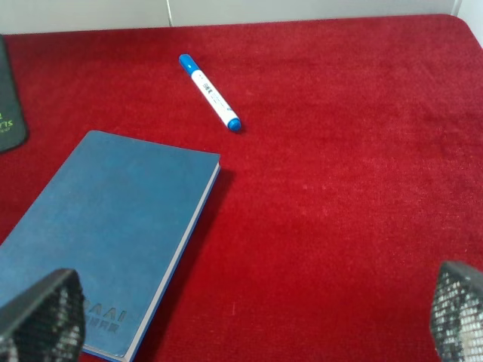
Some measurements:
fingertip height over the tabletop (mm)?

245 mm

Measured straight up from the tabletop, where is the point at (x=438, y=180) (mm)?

0 mm

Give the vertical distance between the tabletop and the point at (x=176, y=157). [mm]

19 mm

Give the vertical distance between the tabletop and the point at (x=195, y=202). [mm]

18 mm

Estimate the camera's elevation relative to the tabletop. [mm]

357 mm

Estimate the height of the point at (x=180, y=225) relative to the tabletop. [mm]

18 mm

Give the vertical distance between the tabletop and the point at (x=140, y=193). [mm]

18 mm

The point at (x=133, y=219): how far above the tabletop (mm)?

18 mm

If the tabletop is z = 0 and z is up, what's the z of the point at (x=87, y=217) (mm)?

17 mm

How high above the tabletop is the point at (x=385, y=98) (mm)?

0 mm

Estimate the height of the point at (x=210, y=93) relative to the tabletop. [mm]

16 mm

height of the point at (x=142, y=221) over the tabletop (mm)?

18 mm

